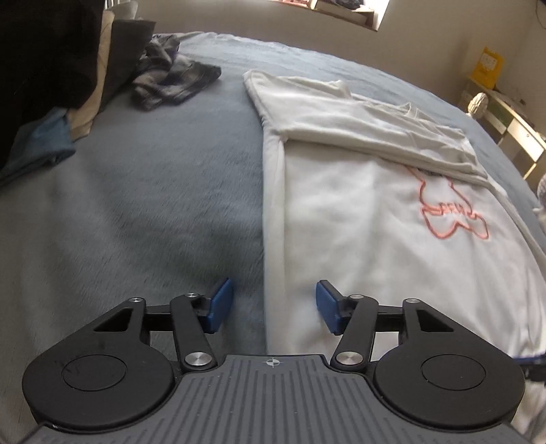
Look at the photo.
deeper of point (112, 120) and point (363, 281): Point (112, 120).
deeper of point (68, 286) and point (450, 254): Point (450, 254).
deeper of point (284, 263) and point (363, 154): Point (363, 154).
camera range to point (287, 16): 0.982 m.
distance between point (450, 254) and point (363, 154): 0.150 m.
